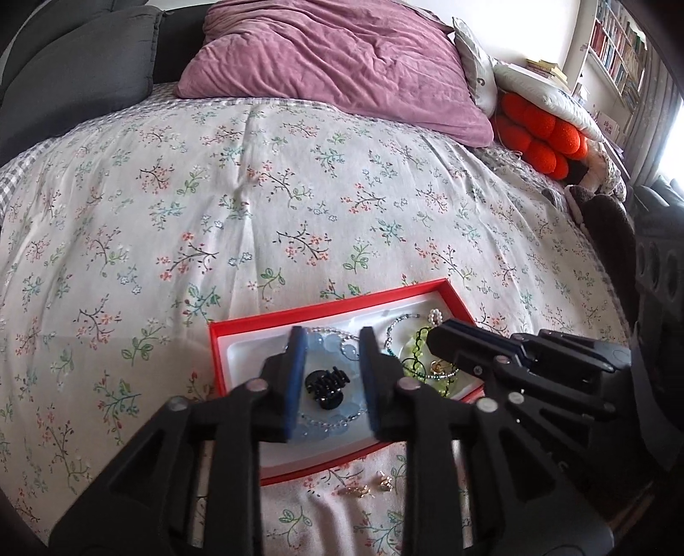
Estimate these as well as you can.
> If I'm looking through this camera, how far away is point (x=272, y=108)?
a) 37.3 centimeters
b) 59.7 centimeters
a
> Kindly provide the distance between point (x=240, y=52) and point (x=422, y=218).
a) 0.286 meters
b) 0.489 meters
b
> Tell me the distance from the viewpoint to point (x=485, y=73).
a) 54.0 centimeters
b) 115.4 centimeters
a
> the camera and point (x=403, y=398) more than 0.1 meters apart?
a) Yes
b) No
b
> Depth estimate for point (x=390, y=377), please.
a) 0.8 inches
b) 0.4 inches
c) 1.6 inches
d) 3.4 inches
d
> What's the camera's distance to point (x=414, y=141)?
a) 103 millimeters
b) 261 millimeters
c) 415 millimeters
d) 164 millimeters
c
